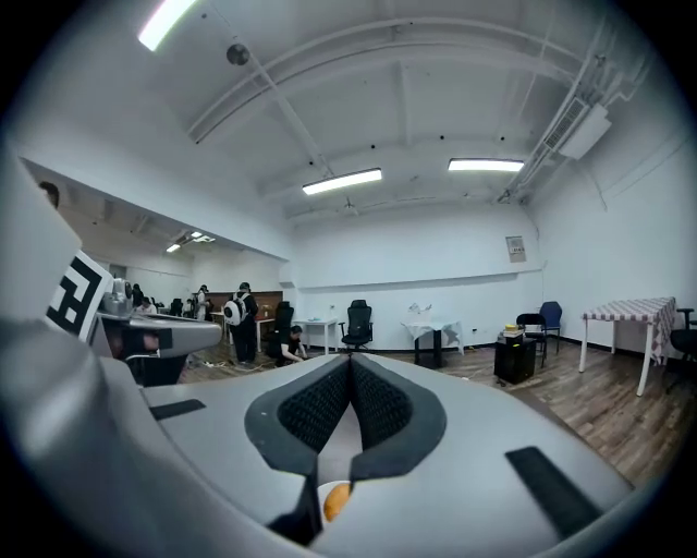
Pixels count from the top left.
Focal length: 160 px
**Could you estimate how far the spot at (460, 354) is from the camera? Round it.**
about 106 inches

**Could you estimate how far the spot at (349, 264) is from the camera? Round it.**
about 151 inches

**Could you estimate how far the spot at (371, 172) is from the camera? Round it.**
about 85 inches

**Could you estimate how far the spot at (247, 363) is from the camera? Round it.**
about 107 inches

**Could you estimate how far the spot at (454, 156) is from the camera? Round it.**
about 91 inches

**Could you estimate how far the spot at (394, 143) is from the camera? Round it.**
about 88 inches

